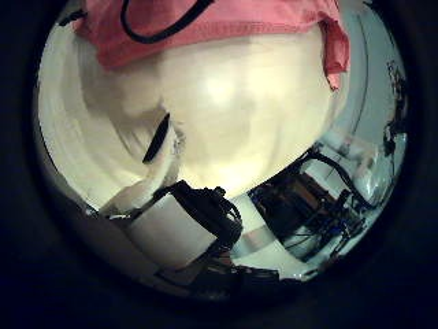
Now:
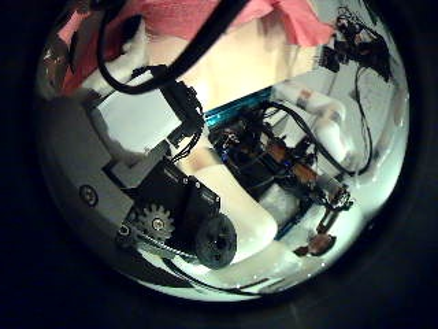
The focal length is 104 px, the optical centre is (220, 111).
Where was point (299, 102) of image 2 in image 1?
[341, 149]
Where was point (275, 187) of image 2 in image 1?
[302, 228]
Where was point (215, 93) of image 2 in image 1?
[274, 169]
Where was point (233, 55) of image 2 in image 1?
[300, 126]
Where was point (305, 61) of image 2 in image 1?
[343, 98]
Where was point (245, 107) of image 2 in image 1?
hidden
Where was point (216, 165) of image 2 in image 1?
[270, 242]
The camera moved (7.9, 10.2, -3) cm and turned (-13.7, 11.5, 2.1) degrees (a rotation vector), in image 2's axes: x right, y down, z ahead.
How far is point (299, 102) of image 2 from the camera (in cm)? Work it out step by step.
Same point in image 1: (341, 149)
Lens distortion: too large to triangulate
Estimated depth: about 35.1 cm
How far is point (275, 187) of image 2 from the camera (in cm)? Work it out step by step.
Same point in image 1: (302, 228)
Lens distortion: too large to triangulate
Estimated depth: about 49.3 cm
